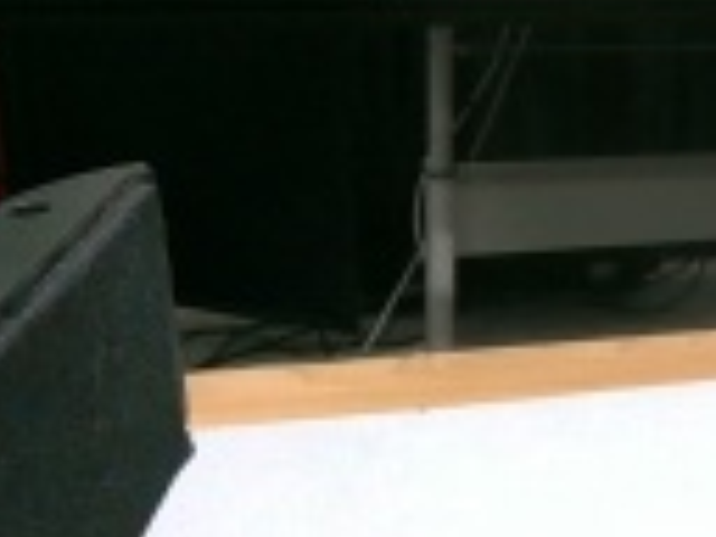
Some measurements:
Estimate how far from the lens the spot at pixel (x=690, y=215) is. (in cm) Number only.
205.3
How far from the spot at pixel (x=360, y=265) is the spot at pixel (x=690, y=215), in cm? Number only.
69.1
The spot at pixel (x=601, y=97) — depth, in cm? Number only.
243.6
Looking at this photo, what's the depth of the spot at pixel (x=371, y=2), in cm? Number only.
123.3
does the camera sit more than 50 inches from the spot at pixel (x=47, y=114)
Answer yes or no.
Yes
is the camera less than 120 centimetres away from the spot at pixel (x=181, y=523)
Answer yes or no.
Yes
